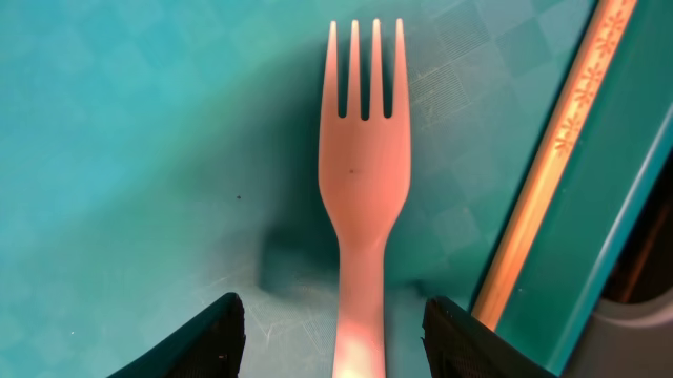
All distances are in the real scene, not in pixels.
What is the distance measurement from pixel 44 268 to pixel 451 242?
0.435 ft

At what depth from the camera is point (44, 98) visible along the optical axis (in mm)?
103

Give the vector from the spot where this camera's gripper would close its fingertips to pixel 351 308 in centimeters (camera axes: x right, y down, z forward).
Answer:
(0.5, 0.0, 0.3)

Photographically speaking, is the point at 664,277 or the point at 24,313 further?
the point at 24,313

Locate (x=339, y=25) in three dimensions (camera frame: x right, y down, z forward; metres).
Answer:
(0.002, -0.045, 0.094)

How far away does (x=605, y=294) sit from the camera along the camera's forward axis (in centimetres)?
8.9

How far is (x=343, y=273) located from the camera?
9.7 centimetres

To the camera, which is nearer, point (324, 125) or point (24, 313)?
point (324, 125)

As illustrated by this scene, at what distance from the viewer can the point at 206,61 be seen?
0.10 m

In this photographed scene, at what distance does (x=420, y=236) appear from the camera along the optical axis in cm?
10.3

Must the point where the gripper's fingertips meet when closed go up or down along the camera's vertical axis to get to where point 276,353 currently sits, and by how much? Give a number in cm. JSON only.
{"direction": "down", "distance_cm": 2.0}

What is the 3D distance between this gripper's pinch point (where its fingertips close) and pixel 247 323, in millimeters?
34

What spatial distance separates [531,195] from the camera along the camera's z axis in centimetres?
9.5

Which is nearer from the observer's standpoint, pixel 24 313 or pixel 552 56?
pixel 552 56

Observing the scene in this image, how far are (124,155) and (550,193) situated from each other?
125mm

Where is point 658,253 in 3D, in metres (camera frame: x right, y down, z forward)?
(0.078, 0.016, 0.081)

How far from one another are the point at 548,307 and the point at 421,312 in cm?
3.5

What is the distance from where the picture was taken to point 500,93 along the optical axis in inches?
3.72

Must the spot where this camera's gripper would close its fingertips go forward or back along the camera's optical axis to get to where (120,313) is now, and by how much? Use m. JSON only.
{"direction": "forward", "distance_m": 0.019}

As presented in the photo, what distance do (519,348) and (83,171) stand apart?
14.3 cm

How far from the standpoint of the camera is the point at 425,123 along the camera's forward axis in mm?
97

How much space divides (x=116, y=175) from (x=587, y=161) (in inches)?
5.39

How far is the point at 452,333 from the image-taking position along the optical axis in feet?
0.24

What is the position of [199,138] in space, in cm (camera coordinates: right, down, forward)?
(-4.0, -1.5, 10.2)

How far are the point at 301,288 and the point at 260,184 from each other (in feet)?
0.12
